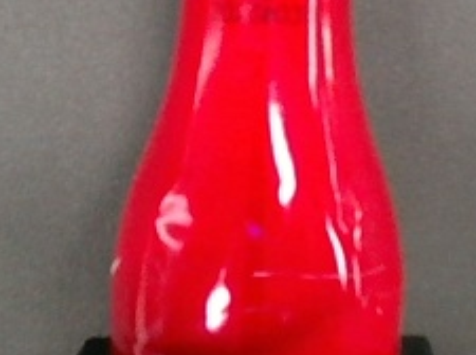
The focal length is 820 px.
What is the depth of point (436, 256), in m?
0.17
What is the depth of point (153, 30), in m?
0.16
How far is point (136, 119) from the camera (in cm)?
16.1
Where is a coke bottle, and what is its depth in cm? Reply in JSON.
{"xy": [257, 267], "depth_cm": 11.5}
